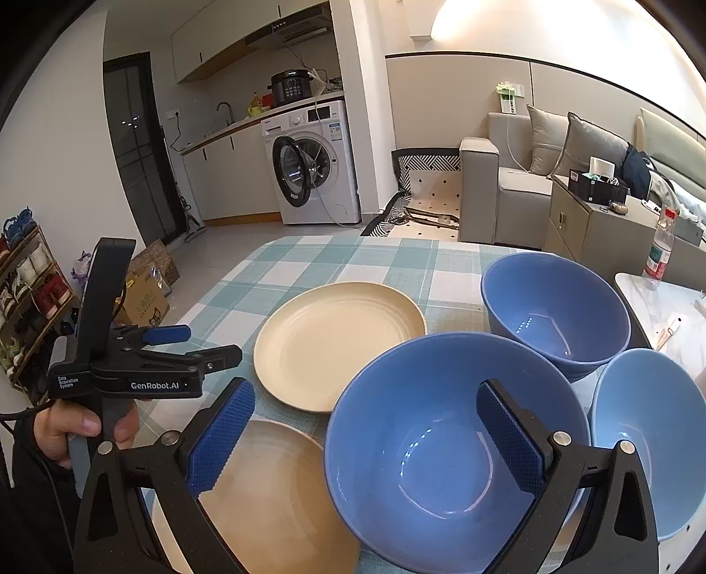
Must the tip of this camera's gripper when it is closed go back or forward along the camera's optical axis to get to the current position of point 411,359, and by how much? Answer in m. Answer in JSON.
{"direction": "forward", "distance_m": 0.068}

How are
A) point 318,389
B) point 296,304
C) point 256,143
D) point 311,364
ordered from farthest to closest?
1. point 256,143
2. point 296,304
3. point 311,364
4. point 318,389

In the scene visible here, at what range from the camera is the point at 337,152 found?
4.716 feet

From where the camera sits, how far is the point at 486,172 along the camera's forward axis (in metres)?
1.053

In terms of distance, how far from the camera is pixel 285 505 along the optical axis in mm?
175

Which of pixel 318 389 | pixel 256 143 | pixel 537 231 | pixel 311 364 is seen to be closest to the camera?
pixel 318 389

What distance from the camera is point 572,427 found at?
125mm

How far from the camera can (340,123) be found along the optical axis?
131.4cm

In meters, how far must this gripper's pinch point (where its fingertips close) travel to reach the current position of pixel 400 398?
0.079

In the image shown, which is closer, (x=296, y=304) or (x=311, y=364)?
(x=311, y=364)

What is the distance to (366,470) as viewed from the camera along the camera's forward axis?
15.6 centimetres

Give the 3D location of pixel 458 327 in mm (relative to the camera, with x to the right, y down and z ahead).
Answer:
(115, 27, 320)

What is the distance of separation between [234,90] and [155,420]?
283.5 centimetres

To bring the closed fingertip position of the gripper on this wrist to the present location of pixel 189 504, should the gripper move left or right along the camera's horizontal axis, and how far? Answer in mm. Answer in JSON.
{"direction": "left", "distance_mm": 42}

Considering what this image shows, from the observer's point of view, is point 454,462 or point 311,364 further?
point 311,364

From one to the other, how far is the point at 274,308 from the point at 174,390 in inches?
10.49

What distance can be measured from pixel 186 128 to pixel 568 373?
3097 millimetres

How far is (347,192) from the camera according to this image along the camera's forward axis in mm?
1599

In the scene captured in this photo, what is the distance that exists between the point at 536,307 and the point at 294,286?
1.187ft

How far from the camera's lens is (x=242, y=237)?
1.935 metres

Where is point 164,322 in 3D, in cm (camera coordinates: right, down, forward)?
(-112.4, 9.5, 120.2)

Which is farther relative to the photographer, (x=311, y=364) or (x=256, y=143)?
(x=256, y=143)

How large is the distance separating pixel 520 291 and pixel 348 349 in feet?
0.707

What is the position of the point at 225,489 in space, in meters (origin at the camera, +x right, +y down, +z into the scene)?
(-0.130, 0.171, 0.182)

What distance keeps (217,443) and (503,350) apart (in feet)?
0.624

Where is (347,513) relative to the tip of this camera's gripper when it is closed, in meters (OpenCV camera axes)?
(-0.011, 0.072, -0.019)

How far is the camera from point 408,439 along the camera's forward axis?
0.644 ft
